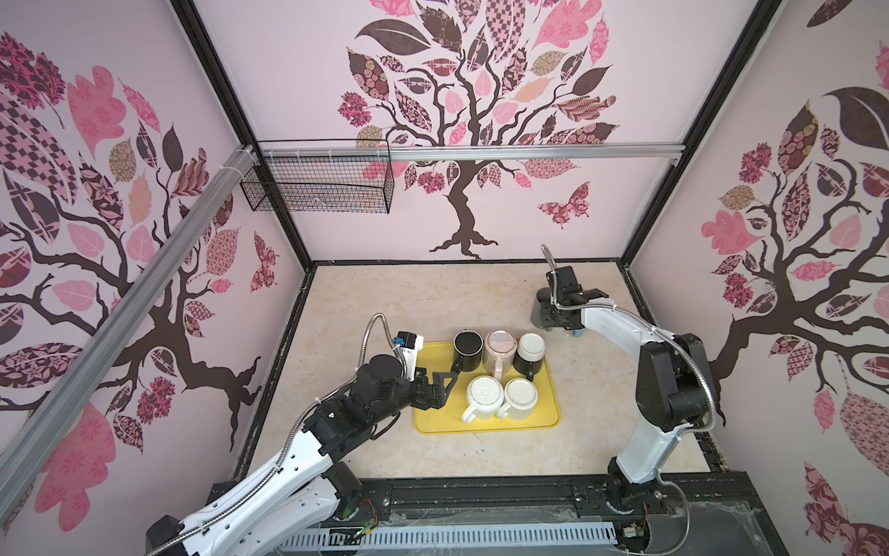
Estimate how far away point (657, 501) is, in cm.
74.8
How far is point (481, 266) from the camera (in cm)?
123.7
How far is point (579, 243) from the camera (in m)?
1.229
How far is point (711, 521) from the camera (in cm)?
73.1
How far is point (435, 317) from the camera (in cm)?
108.8
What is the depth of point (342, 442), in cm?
50.7
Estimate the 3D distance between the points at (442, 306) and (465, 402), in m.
0.360
